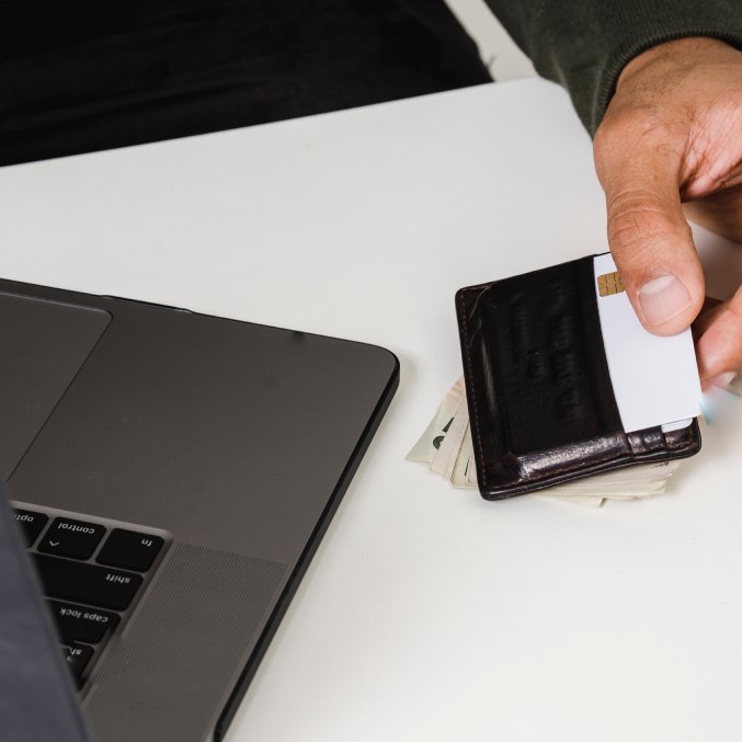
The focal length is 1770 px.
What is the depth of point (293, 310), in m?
0.77
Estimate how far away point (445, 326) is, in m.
0.76
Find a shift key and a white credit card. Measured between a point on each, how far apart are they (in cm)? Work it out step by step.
Shift key: at (87, 583), depth ≈ 63.4 cm
White credit card: at (646, 363), depth ≈ 68.5 cm
Offset in the image plane ≈ 22.3 cm
Depth offset = 68.5 - 63.4 = 5.1 cm
Distance = √(offset in the image plane² + depth offset²) = √(22.3² + 5.1²) = 22.9 cm
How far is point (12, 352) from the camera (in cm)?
73.5
